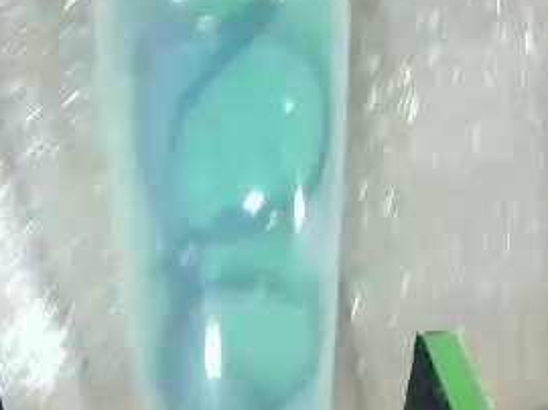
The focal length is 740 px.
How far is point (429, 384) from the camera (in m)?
0.125
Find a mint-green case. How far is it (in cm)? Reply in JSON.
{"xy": [224, 193], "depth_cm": 19.2}
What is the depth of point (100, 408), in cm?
25.1
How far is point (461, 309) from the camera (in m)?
0.234
